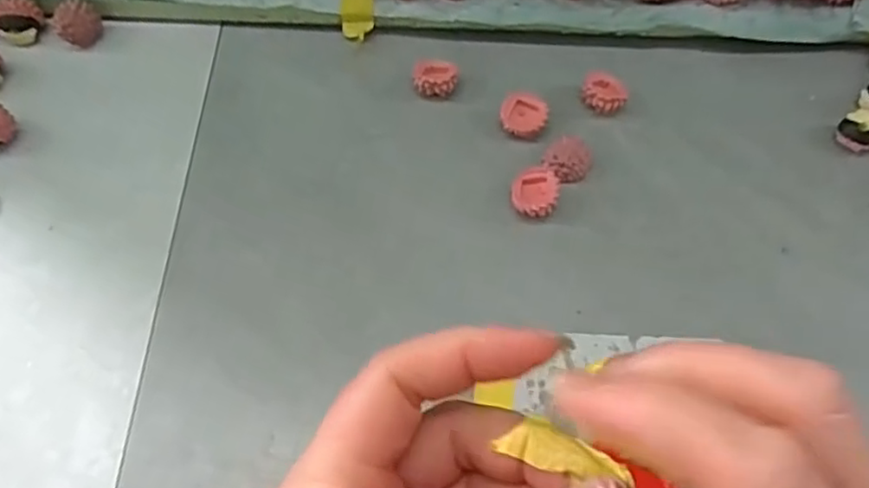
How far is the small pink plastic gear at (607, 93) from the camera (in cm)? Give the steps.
Edge pixels: (581, 93), (628, 93)
Physical size ≈ 2.1 cm
Apparent size = 628 − 581 = 47 px
Focal length ≈ 650 px
Distance = focal length × physical size / apparent size = 650 × 2.1 / 47 = 29.0 cm
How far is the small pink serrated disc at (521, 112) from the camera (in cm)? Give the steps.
Edge pixels: (499, 115), (548, 115)
Physical size ≈ 2.1 cm
Apparent size = 548 − 499 = 49 px
Distance = focal length × physical size / apparent size = 650 × 2.1 / 49 = 27.9 cm
